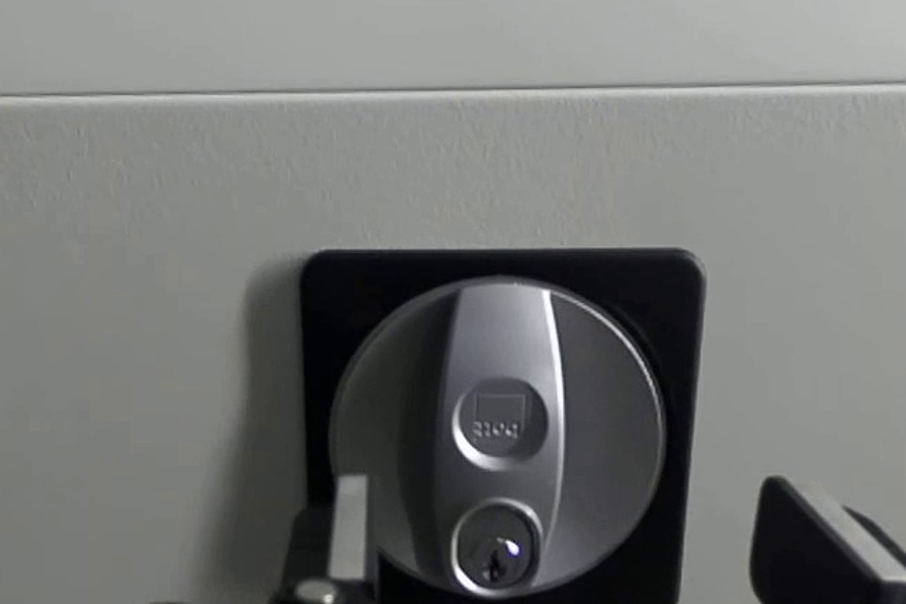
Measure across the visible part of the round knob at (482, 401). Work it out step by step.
True span ≈ 7.8 cm
Edge pixels: (424, 293), (577, 577)
Span in the image = √((577 − 424)² + (577 − 293)²) = 323 px
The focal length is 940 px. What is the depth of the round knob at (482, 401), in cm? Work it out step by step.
Depth = focal length × true span / span in the image = 940 × 7.8 / 323 = 22.7 cm
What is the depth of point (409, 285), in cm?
22.2
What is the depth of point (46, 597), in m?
0.250
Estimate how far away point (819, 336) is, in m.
0.225
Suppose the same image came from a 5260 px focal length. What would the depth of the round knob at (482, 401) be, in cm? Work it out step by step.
Depth = focal length × true span / span in the image = 5260 × 7.8 / 323 = 127.0 cm
